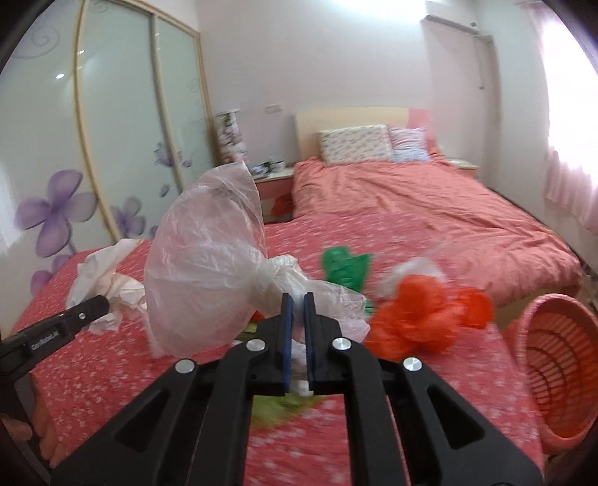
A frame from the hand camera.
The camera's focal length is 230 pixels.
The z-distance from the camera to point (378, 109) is 1956 mm.
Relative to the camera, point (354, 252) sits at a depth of 394 mm.
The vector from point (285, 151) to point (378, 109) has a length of 1093 mm.
